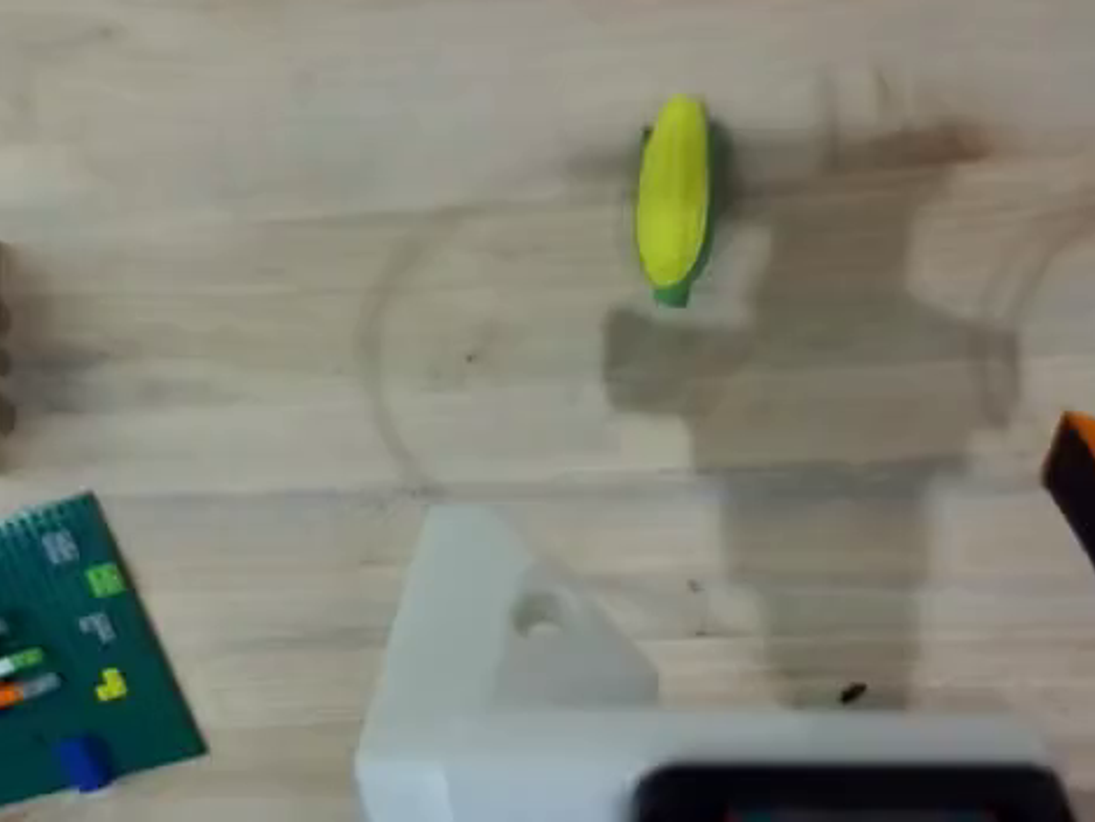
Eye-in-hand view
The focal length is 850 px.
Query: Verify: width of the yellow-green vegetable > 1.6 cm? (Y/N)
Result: Y
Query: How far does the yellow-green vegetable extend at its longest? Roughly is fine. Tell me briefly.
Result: 9 cm end to end.
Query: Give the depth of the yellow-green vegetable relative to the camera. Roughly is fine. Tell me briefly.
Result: Roughly 36 cm from the viewpoint.
